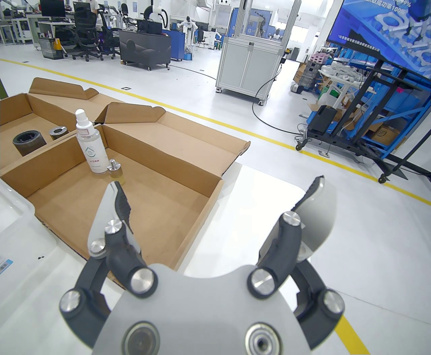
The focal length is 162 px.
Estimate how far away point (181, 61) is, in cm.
464.8
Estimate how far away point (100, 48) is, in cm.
354.3
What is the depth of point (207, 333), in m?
0.04
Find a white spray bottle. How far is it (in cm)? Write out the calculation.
Pixel: (87, 140)
Edges: (80, 145), (100, 138)
Apparent size = √((100 − 80)² + (145 − 138)²) = 21 px
Real size ≈ 4.0 cm
Depth = focal length × real size ÷ apparent size = 162 × 4.0 ÷ 21 = 30.9 cm
